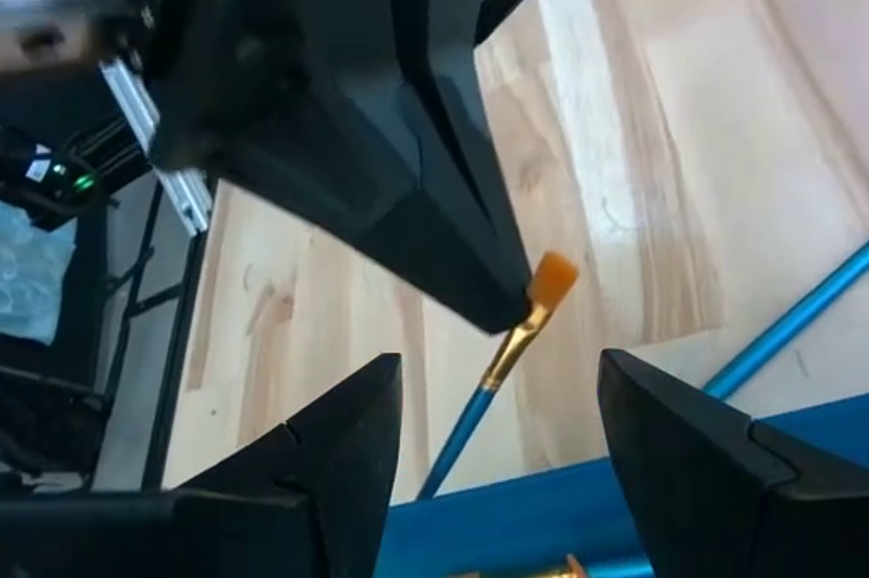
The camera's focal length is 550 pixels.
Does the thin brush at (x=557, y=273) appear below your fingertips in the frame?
no
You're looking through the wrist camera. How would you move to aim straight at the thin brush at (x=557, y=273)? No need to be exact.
right by 9mm and up by 21mm
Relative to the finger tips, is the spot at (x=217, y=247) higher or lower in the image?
higher
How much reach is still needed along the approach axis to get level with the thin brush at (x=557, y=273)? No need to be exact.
6mm
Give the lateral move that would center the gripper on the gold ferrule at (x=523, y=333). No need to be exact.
right by 3mm
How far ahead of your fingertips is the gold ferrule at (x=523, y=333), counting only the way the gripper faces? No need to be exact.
10mm
